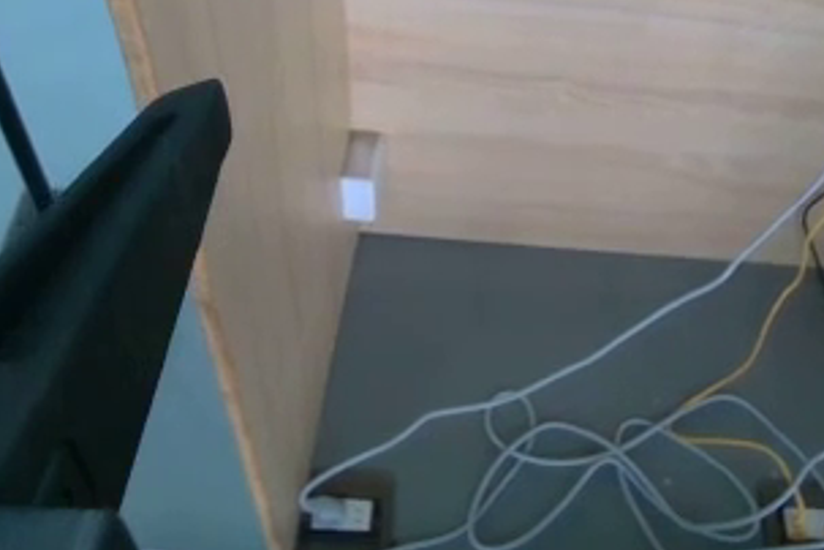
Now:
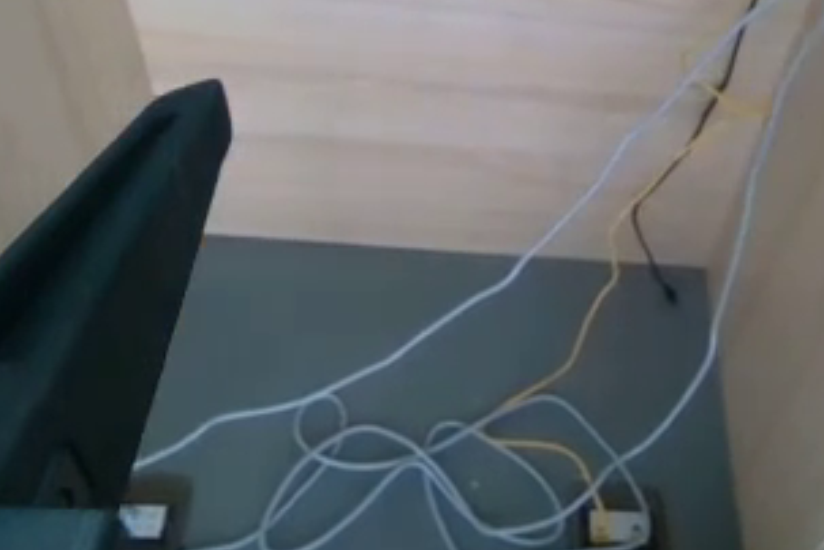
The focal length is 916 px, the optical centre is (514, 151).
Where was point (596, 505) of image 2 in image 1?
[797, 502]
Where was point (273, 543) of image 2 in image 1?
[482, 536]
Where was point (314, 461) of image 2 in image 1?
[511, 457]
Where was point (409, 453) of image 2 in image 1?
[603, 450]
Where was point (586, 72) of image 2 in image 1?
[784, 77]
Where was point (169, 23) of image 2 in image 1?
[383, 24]
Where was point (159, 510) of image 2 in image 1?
[365, 505]
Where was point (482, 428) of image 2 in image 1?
[669, 427]
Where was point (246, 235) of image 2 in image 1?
[408, 237]
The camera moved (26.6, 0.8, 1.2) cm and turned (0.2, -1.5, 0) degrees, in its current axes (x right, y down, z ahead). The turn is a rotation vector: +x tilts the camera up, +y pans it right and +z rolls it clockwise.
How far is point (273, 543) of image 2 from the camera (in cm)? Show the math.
Same point in image 1: (482, 536)
Lens distortion: small
With the camera's turn undone = (482, 536) rotated by (-0.2, 1.5, 0) degrees = (506, 540)
Disparity in x = 506 − 273 = 233 px
Pixels from centre = 506 − 514 = -8 px
Depth = (focal length × move right − pixels from centre × move ahead) / disparity = (916 × 26.6 − (-8) × 1.2) / 233 = (24365.6 − (-9.6)) / 233 = 24375.2 / 233 = 104.6 cm
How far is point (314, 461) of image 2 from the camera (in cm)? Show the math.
Same point in image 1: (511, 457)
Lens distortion: small
With the camera's turn undone = (511, 457) rotated by (-0.2, 1.5, 0) degrees = (535, 461)
Disparity in x = 535 − 314 = 221 px
Pixels from centre = 535 − 514 = 21 px
Depth = (focal length × move right − pixels from centre × move ahead) / disparity = (916 × 26.6 − 21 × 1.2) / 221 = (24365.6 − 25.2) / 221 = 24340.4 / 221 = 110.1 cm
